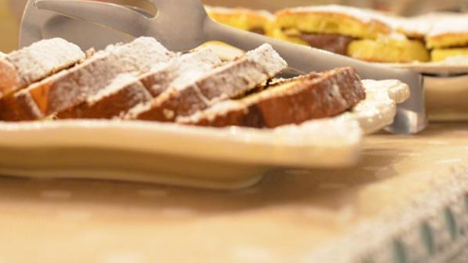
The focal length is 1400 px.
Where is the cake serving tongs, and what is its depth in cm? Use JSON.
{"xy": [184, 27], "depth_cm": 76.3}
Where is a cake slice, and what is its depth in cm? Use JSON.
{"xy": [79, 81], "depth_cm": 65.5}
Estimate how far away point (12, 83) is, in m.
0.655
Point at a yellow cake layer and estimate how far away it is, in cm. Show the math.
Pixel: (330, 23)
Edges: (276, 17), (390, 30)
Size in pixels = sqrt((390 - 276)^2 + (30 - 17)^2) = 115 px
Real size: about 7.4 cm
Depth = focal length * real size / size in pixels = 1400 * 7.4 / 115 = 90.1 cm
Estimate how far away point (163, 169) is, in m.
0.637
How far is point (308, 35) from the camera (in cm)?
90.2
